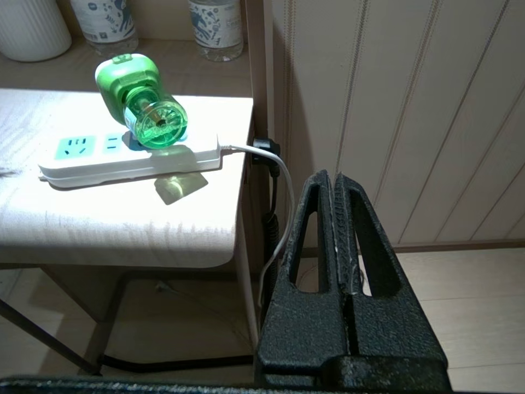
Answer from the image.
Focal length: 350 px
[request] Is the green bottle located at (144,108) too wide for gripper fingers that max out at 8 cm?
[A] No [B] Yes
[reply] A
[request] Should the white power strip located at (88,160) be moved right or left so that it lands in the horizontal middle of the photo?
[A] right [B] left
[reply] A
[request] Along the camera's axes, how far is it from the white power strip located at (88,160) to the green bottle located at (144,108) in each of left/right, up/down and forward/back?
[A] left by 7.1 cm, down by 3.9 cm, back by 4.0 cm [B] right by 7.1 cm, down by 3.9 cm, back by 4.0 cm [C] right by 7.1 cm, up by 3.9 cm, back by 4.0 cm [D] left by 7.1 cm, up by 3.9 cm, back by 4.0 cm
[reply] C
